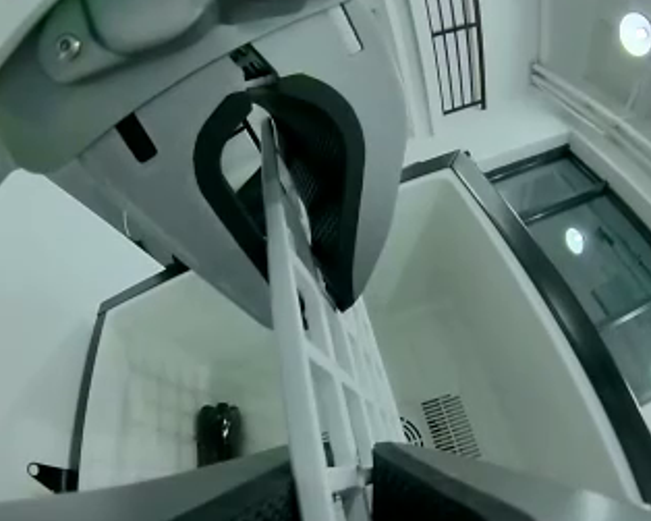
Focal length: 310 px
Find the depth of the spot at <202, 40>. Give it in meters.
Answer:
Approximately 0.070 meters.
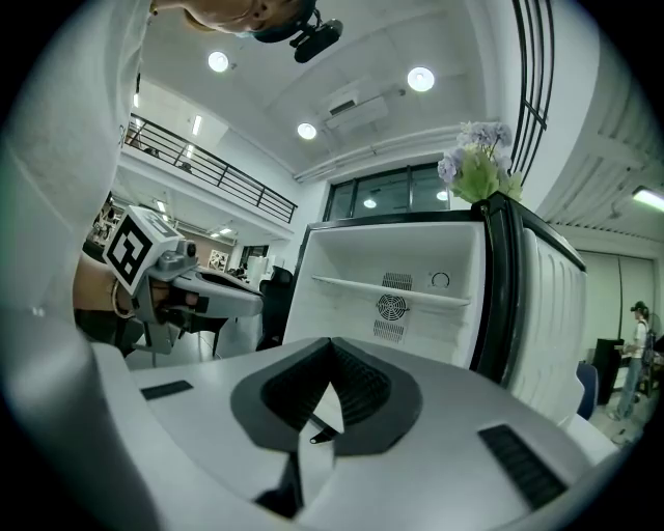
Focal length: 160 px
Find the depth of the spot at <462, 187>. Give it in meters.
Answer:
Approximately 0.187 meters.
